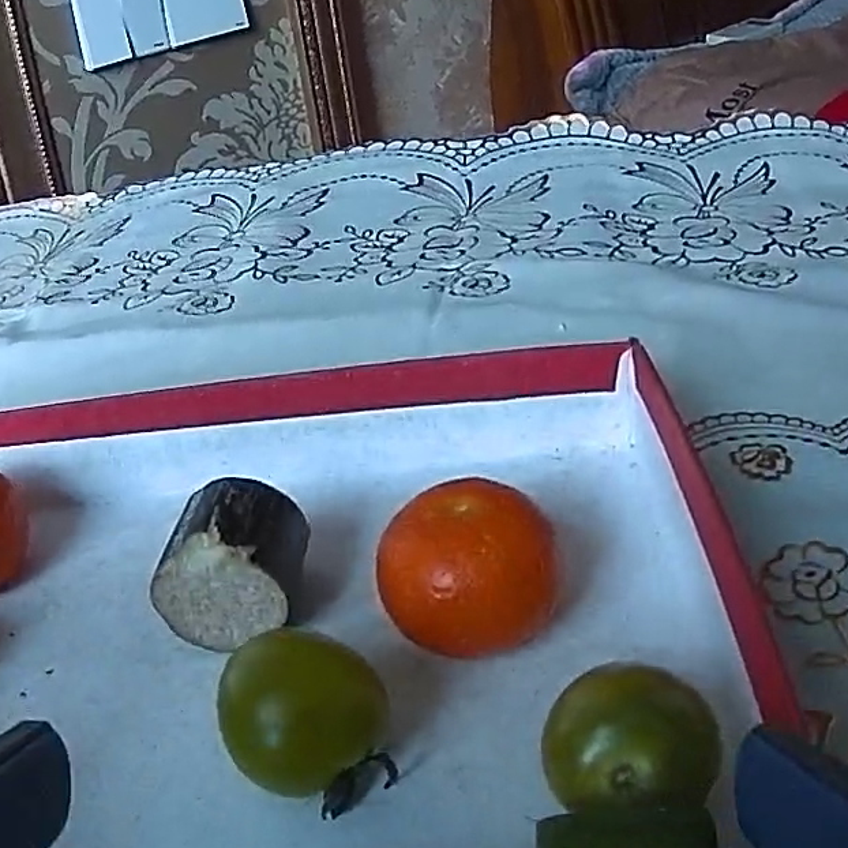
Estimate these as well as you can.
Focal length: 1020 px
(1) Suppose a robot labels objects in order along a horizontal pass, and the large orange seen at x=466, y=558 gets an earlier label than the green fruit seen at x=633, y=736. Did it start at the right or left?
Solution: left
(2) If the frame were rotated by two half-turns, where would the green fruit seen at x=633, y=736 sit relative to the large orange seen at x=466, y=558, left or right?
Solution: right
